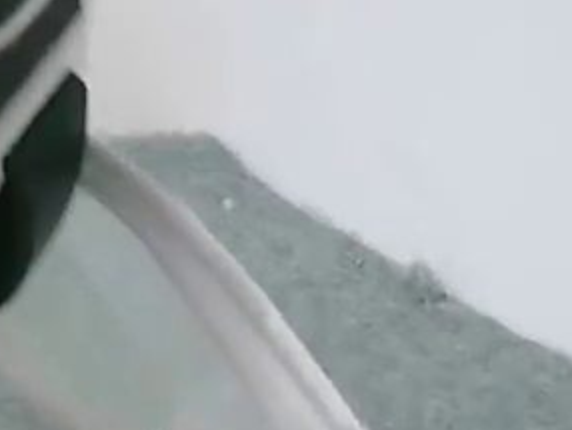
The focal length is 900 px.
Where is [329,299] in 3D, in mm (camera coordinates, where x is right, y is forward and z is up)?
(24, 508, -48)

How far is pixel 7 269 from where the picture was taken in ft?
0.573

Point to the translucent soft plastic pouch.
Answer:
(199,307)

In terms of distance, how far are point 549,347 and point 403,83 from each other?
0.179m

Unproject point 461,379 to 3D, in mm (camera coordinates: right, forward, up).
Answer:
(89, 458, -84)

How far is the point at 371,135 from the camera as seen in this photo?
0.582 m

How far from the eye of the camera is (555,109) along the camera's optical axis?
0.488 metres

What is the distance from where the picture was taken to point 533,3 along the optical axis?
489 millimetres

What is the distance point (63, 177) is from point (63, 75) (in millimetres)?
23

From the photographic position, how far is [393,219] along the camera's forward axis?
0.576 m

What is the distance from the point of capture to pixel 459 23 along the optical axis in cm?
52.4

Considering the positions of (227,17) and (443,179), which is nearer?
(443,179)

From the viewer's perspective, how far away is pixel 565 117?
484 mm

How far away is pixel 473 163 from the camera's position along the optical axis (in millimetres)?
528

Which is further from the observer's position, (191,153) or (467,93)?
(191,153)

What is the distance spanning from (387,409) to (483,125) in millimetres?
184

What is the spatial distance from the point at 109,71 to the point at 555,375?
0.480m

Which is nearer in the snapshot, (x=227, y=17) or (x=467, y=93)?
(x=467, y=93)
